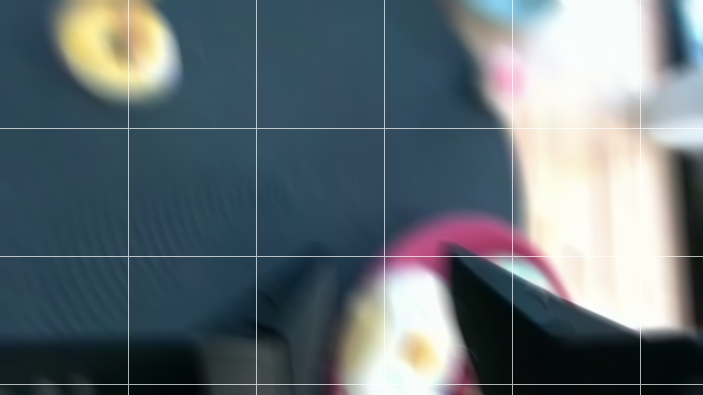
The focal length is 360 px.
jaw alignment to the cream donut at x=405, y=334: Right 0.01 m, down 0.07 m.
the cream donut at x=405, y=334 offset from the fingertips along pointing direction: 0.04 m.
